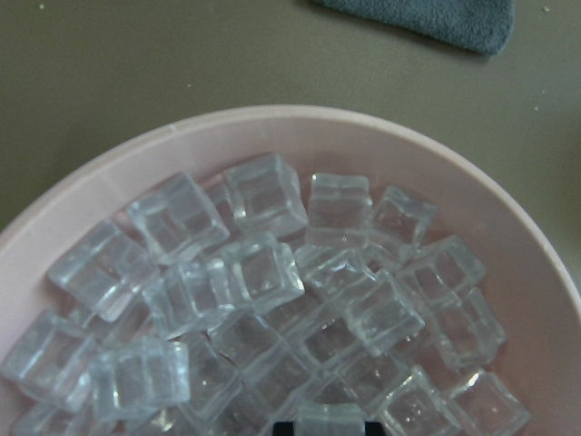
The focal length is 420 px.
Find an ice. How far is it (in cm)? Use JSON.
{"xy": [107, 267], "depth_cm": 13.5}
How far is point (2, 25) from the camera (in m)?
0.19
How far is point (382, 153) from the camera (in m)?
0.14
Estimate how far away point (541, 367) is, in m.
0.15
